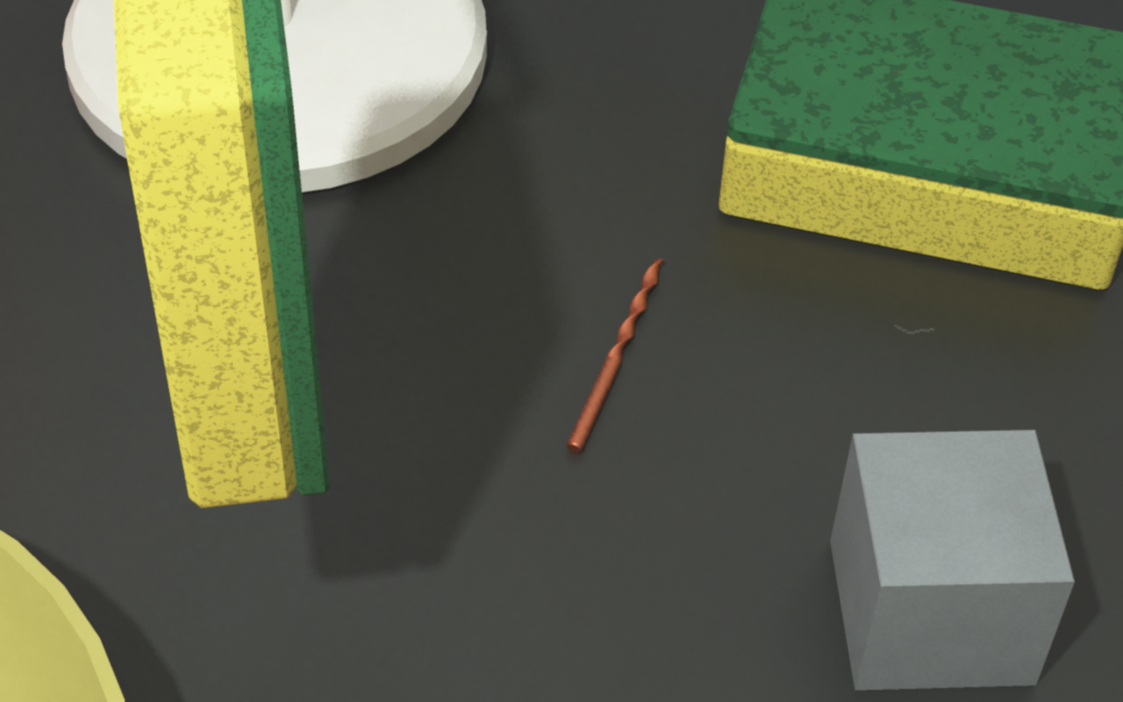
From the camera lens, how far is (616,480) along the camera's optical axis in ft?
1.609

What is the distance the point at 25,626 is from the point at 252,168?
0.142m

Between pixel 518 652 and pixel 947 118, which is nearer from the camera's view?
pixel 518 652

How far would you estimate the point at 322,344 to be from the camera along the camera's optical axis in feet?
1.695

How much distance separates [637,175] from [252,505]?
0.485 ft

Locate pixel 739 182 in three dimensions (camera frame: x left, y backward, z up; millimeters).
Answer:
(-47, -539, 44)

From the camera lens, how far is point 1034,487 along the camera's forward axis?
1.446 ft

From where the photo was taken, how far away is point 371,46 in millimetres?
571

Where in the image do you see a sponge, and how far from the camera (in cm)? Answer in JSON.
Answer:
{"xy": [225, 241], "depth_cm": 32.4}

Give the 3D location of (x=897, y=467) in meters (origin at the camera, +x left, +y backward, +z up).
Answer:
(-0.073, -0.443, -0.025)

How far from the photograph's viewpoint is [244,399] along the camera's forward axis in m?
0.353

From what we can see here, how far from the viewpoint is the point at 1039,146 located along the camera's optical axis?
0.523 meters

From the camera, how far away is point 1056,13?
611 millimetres

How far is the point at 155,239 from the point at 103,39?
0.875 feet

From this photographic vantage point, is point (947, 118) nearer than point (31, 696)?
No

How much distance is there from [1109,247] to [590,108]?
149 mm

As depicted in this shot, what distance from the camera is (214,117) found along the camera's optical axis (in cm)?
30.4

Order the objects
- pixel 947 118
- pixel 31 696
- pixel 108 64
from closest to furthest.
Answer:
pixel 31 696
pixel 947 118
pixel 108 64
